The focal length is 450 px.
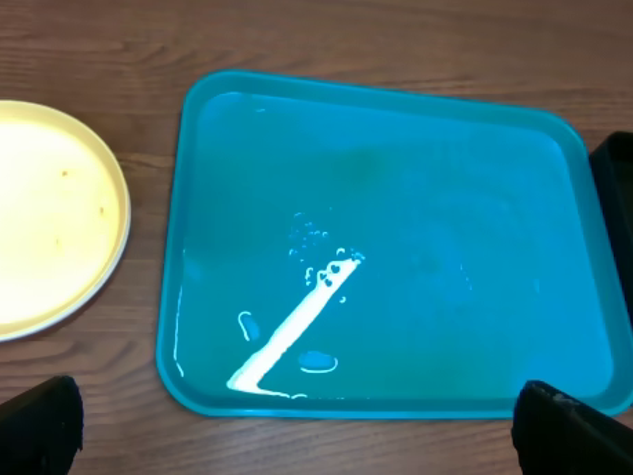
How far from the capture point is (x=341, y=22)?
19.33 inches

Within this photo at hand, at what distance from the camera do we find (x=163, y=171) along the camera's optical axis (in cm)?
38.4

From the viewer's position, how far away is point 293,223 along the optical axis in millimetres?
391

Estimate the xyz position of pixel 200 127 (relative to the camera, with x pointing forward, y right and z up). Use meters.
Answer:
(0.403, -0.105, 0.099)

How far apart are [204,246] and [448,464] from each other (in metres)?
0.26

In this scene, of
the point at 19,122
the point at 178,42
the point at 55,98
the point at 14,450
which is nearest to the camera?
the point at 14,450

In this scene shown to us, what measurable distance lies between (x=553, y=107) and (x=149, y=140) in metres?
0.44

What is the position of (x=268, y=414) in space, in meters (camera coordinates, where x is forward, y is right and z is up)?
(0.322, -0.035, -0.128)

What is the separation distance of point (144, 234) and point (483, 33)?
0.45m

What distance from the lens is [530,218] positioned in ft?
1.47

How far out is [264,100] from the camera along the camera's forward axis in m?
0.43

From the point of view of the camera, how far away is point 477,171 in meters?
0.45

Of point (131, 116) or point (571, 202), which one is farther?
point (571, 202)

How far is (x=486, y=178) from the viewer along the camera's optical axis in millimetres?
453

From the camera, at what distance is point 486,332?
0.40 meters

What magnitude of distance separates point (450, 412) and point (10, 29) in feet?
1.67

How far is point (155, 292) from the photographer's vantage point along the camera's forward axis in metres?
0.35

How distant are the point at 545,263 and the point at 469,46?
262 mm

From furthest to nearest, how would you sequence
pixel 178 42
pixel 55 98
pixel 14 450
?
pixel 178 42 → pixel 55 98 → pixel 14 450

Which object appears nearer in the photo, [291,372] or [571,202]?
[291,372]

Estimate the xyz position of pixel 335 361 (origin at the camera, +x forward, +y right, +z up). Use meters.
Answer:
(0.357, 0.015, -0.098)

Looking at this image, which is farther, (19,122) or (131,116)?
(131,116)

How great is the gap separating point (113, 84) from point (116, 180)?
11.8 cm
